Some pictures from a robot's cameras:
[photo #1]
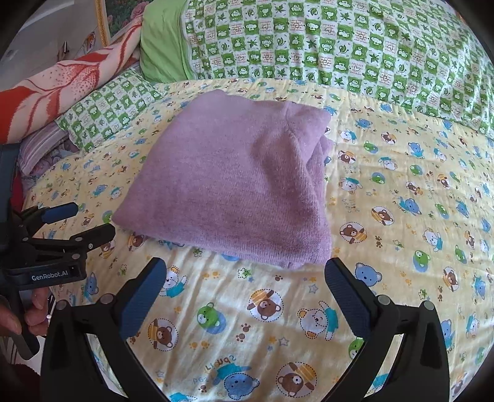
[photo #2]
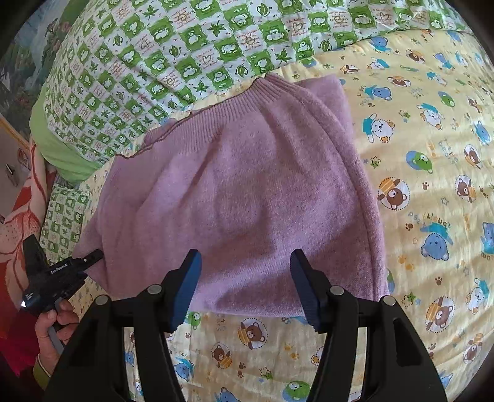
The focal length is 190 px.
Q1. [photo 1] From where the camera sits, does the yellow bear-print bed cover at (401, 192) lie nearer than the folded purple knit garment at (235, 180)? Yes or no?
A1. no

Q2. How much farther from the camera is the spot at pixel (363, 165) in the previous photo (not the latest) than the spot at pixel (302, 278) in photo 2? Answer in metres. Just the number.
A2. 0.152

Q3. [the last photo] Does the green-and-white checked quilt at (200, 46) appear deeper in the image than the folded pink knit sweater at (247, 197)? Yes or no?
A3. yes

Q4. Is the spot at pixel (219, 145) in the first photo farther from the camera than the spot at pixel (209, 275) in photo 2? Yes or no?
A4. yes

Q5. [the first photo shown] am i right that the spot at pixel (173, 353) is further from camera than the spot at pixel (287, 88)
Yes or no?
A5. no

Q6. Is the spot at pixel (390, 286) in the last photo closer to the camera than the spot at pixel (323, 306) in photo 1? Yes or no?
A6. yes

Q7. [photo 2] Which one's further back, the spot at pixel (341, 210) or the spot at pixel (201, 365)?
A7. spot at pixel (201, 365)

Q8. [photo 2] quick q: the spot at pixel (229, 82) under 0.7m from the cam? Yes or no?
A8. yes

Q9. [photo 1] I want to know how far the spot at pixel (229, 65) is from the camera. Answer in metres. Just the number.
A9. 0.434

